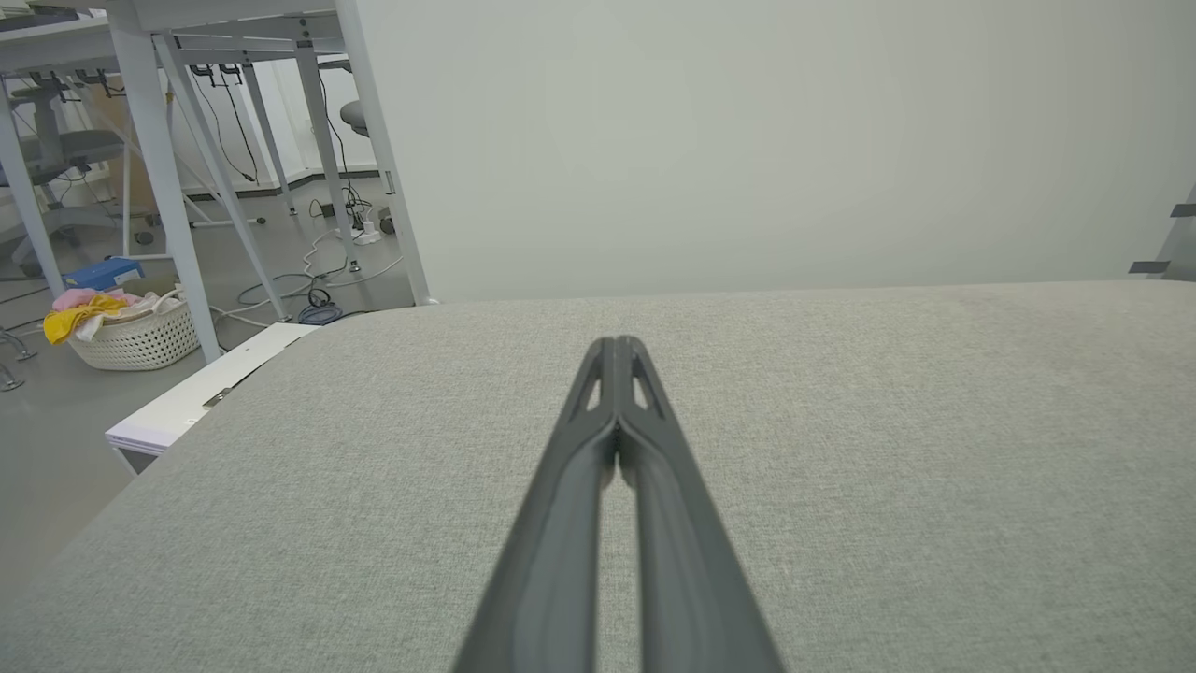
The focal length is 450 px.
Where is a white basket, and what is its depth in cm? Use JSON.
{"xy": [138, 344], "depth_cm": 107.9}
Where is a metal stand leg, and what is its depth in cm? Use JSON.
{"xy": [305, 54], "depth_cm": 128.7}
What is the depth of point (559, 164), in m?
0.662
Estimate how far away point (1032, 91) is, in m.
0.568
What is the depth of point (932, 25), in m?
0.542
